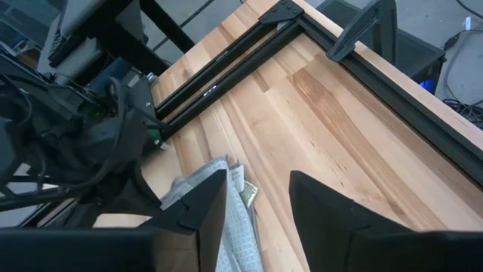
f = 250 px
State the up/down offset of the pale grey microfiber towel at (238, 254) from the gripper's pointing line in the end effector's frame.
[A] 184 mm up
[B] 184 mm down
[B] 184 mm down
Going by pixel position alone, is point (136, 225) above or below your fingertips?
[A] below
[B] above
[A] below
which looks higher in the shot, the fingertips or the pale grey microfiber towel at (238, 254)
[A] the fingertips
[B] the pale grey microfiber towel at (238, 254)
[A] the fingertips
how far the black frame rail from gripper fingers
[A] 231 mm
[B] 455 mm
[A] 231 mm
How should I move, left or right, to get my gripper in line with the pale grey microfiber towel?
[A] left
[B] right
[A] left
